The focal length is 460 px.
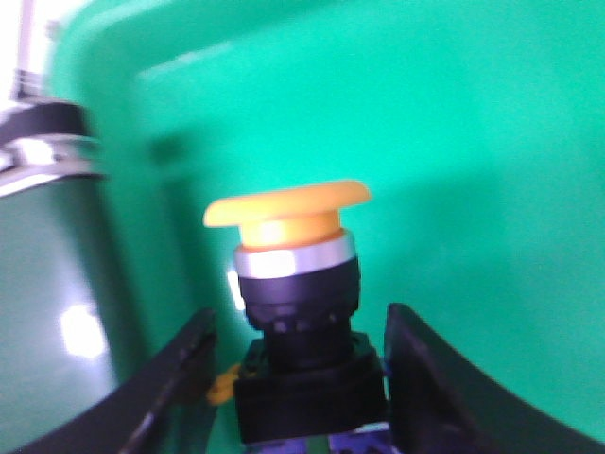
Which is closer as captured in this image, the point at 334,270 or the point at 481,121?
the point at 334,270

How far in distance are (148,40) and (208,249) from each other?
0.094 m

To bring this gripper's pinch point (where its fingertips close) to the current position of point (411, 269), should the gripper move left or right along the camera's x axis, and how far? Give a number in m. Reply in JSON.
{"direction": "right", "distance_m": 0.046}

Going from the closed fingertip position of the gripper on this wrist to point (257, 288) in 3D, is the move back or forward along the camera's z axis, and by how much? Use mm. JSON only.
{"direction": "back", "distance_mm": 19}

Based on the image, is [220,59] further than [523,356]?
Yes

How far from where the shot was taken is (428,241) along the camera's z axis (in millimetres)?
203

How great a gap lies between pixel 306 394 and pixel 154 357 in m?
0.030

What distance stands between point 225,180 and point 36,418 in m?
0.116

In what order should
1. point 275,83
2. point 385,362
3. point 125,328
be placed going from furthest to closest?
point 275,83, point 125,328, point 385,362

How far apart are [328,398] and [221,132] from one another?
153 mm

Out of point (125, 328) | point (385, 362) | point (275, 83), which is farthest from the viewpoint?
point (275, 83)

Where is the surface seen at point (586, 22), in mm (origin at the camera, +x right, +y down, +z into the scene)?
(123, -83, 200)

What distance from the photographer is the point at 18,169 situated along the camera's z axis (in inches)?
6.01

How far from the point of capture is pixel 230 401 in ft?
0.258

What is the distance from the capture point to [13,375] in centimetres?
14.8

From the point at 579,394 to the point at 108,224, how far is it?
0.637 feet

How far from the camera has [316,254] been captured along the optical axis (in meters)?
0.095

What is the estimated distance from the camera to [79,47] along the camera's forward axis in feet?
0.593

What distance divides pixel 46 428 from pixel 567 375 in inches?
7.64

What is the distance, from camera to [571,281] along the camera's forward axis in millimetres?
194

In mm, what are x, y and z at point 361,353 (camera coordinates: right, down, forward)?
(13, 29, 97)

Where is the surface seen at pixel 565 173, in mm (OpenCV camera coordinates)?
(112, -18, 198)

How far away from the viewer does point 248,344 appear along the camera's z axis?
0.310ft

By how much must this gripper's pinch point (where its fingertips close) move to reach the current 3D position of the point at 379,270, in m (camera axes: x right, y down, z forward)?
(0.032, -0.008, 0.088)

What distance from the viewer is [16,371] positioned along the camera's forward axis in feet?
0.486

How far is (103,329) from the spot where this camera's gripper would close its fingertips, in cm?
6.9

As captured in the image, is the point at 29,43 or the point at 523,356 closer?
the point at 523,356
